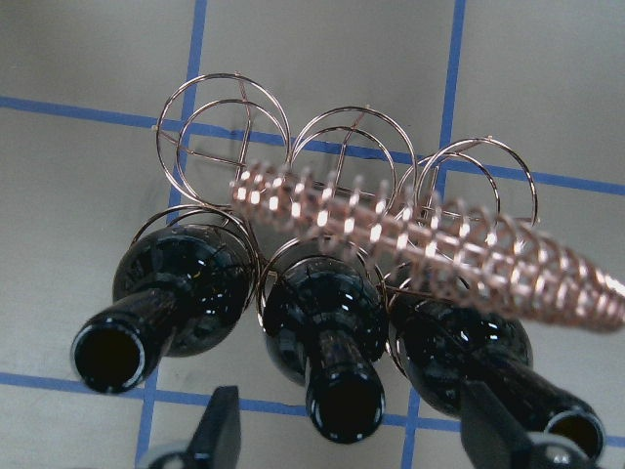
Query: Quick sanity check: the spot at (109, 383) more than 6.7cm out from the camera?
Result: yes
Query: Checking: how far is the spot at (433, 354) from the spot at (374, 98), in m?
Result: About 0.255m.
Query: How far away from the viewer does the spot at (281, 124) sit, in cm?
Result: About 40.9cm from the camera.
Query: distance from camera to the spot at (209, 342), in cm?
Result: The depth is 23.8cm.
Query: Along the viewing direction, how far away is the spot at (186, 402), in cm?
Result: The depth is 40.2cm.
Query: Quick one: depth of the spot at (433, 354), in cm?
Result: Somewhere near 24.3cm.
